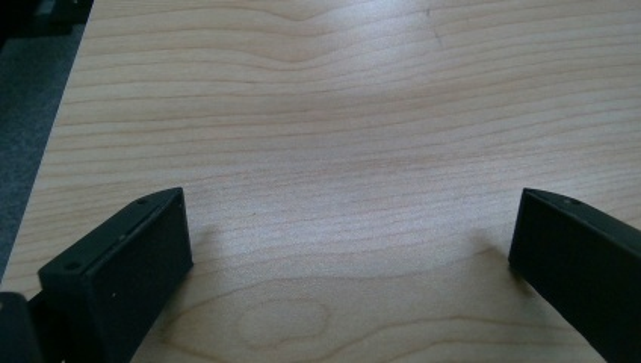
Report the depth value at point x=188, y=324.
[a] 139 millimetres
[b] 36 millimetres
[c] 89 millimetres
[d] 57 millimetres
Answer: c
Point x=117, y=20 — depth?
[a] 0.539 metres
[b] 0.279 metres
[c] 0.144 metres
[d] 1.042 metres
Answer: c
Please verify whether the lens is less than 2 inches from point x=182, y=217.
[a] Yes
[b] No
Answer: b
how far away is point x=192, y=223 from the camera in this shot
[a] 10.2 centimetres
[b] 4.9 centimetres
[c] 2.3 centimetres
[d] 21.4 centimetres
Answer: a
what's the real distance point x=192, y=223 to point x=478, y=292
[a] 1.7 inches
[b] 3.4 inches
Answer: b
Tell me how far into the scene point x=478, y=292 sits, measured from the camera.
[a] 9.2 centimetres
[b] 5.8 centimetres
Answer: a
